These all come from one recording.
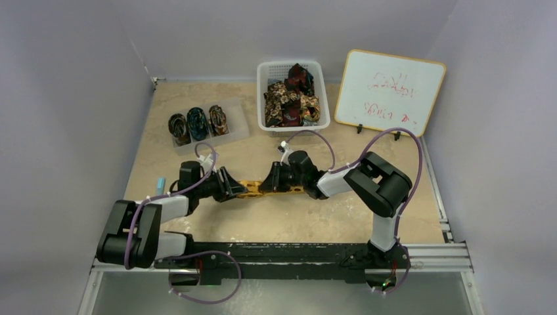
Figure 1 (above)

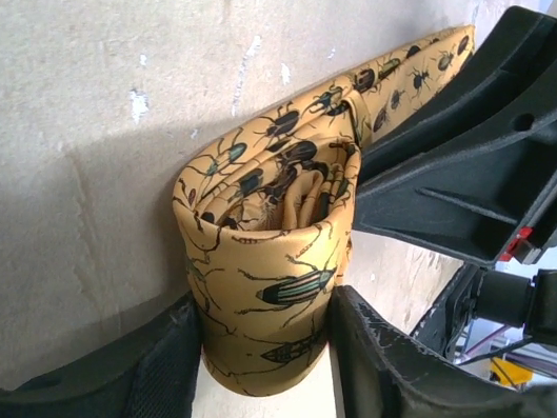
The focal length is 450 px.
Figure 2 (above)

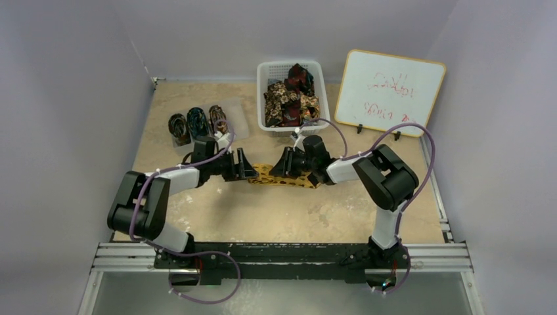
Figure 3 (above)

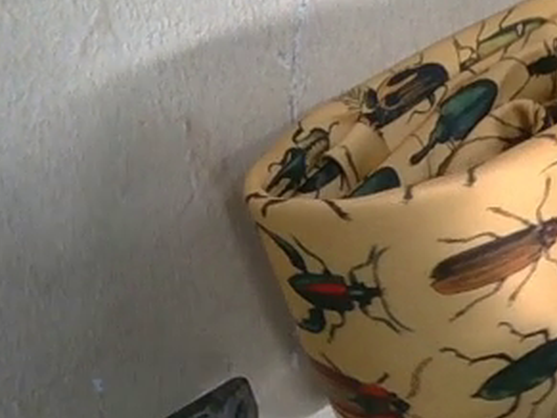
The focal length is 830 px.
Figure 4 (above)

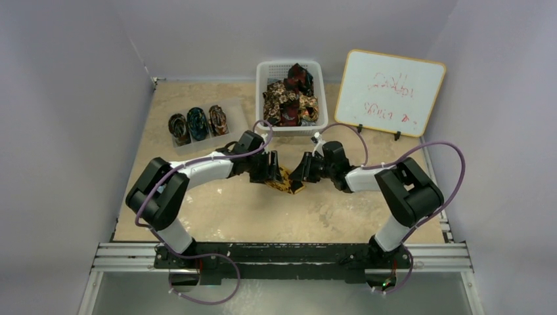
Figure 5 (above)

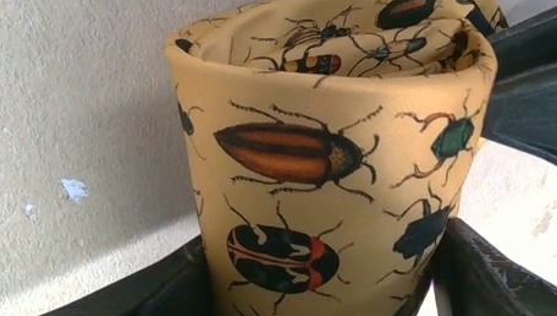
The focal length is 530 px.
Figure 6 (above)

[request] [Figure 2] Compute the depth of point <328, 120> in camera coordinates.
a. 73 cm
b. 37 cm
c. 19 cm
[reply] c.
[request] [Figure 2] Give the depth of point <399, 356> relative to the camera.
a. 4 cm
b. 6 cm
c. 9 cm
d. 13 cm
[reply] c.
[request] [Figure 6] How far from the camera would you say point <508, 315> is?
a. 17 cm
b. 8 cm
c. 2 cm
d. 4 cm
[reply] b.
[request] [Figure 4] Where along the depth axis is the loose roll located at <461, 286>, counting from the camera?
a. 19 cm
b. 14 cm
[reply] b.
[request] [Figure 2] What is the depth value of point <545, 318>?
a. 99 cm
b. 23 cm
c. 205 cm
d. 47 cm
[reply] d.
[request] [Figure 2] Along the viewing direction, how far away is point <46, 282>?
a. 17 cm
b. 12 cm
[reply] b.
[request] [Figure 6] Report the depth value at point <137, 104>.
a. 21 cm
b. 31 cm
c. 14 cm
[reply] c.
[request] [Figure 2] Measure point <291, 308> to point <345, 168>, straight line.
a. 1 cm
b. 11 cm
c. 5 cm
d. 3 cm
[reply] c.
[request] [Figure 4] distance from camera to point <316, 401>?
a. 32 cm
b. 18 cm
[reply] b.
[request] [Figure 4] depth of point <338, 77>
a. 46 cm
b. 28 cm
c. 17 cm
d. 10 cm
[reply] c.
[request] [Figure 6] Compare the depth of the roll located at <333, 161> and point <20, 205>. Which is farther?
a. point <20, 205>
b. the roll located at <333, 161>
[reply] a.
